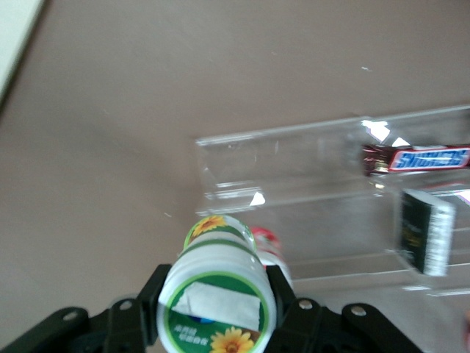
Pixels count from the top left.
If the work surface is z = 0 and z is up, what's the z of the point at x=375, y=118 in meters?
About 0.000 m
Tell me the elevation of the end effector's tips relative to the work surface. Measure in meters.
About 0.262 m
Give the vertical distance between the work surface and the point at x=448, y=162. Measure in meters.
About 0.046 m
